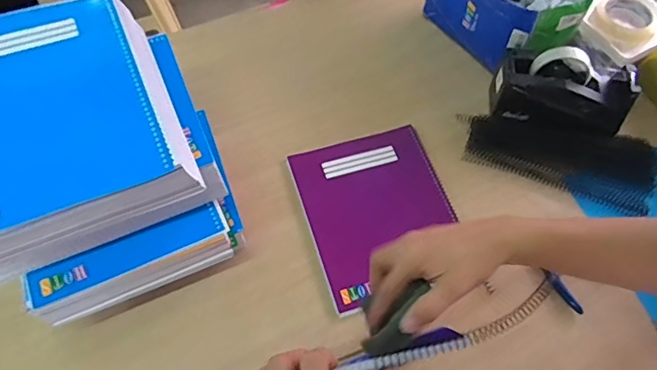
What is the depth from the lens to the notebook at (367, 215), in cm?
70.1
